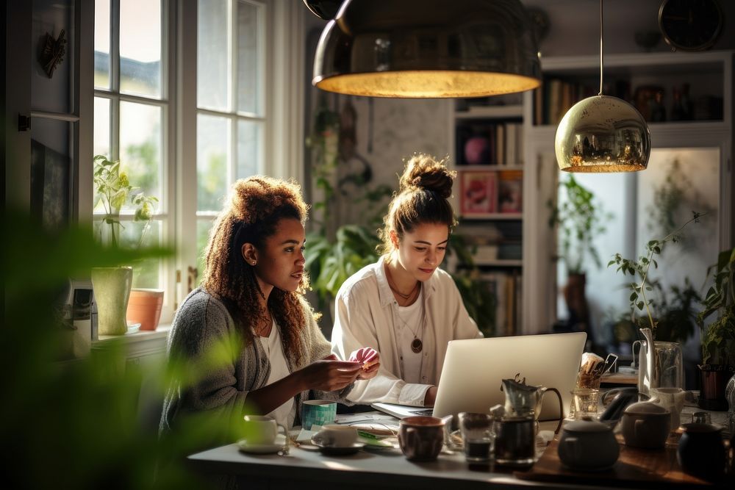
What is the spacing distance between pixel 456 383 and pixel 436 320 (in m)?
0.89

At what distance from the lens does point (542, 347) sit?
2.08m

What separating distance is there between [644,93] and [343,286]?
2.58 metres

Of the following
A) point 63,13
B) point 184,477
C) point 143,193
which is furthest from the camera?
point 143,193

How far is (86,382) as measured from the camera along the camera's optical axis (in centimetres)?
53

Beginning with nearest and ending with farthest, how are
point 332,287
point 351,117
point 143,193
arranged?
point 143,193 < point 332,287 < point 351,117

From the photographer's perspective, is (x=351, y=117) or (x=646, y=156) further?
(x=351, y=117)

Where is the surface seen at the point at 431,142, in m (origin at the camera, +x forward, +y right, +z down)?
(4.99, 0.40, -0.64)

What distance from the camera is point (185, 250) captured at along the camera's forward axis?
552mm

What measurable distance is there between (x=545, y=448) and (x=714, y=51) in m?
3.34

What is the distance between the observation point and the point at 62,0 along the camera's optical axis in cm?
275

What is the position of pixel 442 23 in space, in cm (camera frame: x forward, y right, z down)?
(137, 13, -38)

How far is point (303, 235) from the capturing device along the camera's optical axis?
2.40m

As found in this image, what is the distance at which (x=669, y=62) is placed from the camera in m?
4.38

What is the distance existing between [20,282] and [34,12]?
242 cm

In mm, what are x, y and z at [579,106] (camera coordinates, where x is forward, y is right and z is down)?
(2371, 627, -411)

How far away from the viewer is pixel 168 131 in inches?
142

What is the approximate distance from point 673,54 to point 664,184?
72 centimetres

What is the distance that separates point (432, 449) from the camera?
1.71m

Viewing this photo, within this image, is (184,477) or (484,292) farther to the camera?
(484,292)

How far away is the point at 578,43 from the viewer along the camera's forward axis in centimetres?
480

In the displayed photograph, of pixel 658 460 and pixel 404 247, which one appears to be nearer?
pixel 658 460

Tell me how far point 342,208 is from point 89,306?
2.47 m
